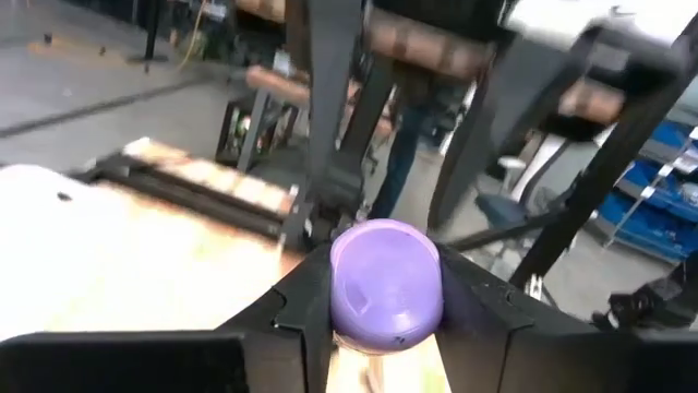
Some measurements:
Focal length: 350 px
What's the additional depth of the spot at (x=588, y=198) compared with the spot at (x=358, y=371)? roughly 9.7 centimetres
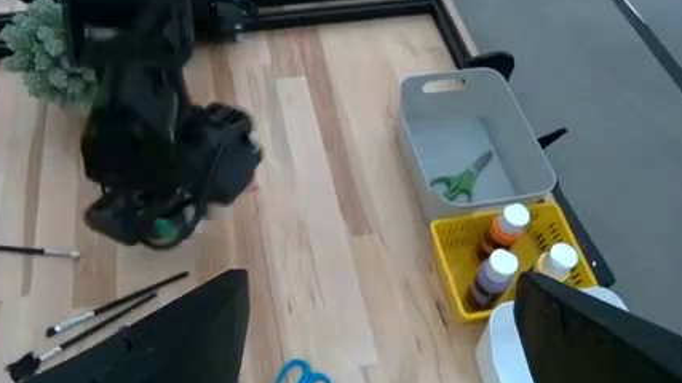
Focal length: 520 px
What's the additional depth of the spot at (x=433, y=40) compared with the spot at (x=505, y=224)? roughly 29.1 centimetres
